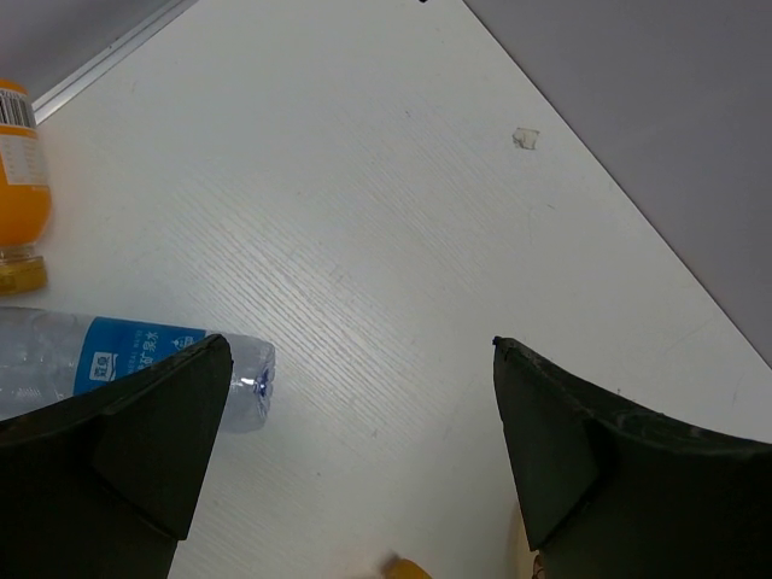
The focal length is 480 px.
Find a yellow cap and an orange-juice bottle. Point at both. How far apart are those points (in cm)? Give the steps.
Yellow cap: at (22, 276), depth ≈ 27.4 cm
Orange-juice bottle: at (25, 196), depth ≈ 26.2 cm
Offset across the image ≈ 4.6 cm
Depth offset = 27.4 - 26.2 = 1.2 cm
Straight-line distance = √(offset across the image² + depth offset²) = √(4.6² + 1.2²) = 4.8 cm
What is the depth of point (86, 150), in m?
0.318
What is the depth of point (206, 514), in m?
0.326
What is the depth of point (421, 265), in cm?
40.1
